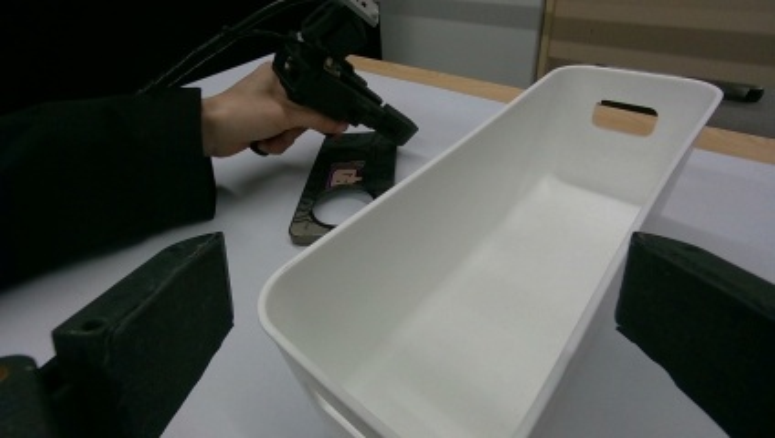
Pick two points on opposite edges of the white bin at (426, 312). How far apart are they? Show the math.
Real size ≈ 20.9 cm
Edges: (321, 411), (690, 144)
Size in the image = √((690 - 321)² + (411 - 144)²) = 455 px
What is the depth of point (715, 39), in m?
1.113
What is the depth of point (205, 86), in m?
0.621
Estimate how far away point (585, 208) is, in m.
0.301
